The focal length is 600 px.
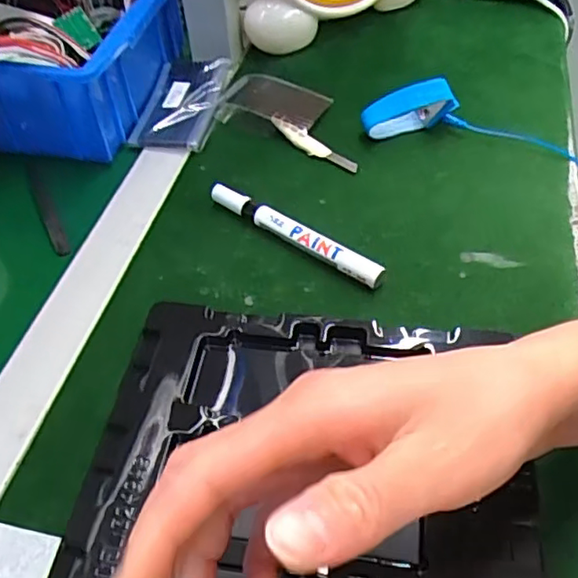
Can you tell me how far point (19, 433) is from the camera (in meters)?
0.332

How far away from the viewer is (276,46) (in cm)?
56.8

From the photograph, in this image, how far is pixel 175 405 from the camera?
0.320m

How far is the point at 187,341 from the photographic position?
1.149 feet

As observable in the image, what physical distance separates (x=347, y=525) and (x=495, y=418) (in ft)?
0.189

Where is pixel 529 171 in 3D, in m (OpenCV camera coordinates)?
(0.182, -0.089, 0.455)

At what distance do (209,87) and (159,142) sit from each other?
0.073 m

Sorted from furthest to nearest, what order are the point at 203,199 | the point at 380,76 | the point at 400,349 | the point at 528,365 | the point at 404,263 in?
the point at 380,76
the point at 203,199
the point at 404,263
the point at 400,349
the point at 528,365

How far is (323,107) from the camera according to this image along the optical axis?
514 mm

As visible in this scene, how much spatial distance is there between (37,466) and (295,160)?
0.284m

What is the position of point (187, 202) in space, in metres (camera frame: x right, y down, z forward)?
(-0.075, -0.064, 0.443)

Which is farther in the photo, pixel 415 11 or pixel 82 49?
pixel 415 11

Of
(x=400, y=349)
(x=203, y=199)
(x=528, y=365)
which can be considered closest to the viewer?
(x=528, y=365)

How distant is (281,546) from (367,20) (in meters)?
0.559

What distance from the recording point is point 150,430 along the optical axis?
1.032 feet

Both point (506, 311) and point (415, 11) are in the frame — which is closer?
point (506, 311)

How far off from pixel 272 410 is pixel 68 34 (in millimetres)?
399

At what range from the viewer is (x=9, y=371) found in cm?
35.0

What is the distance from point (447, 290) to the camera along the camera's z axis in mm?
385

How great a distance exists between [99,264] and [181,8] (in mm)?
268

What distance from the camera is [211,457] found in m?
0.183

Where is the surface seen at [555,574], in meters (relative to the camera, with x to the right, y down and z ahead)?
(0.120, 0.128, 0.271)
